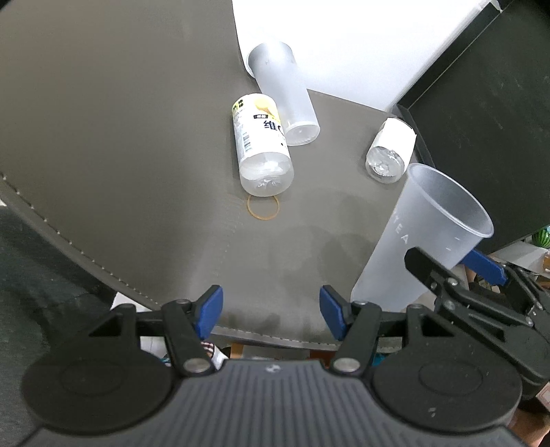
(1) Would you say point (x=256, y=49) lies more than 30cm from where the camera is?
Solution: Yes.
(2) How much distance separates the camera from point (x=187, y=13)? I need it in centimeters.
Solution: Approximately 17.3cm.
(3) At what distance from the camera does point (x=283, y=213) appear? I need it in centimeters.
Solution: Approximately 31.6cm.
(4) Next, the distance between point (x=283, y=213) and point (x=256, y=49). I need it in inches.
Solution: Approximately 11.5in.
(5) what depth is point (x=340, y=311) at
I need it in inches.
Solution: Approximately 4.1in.
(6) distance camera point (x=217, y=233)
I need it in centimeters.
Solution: Approximately 28.1cm.
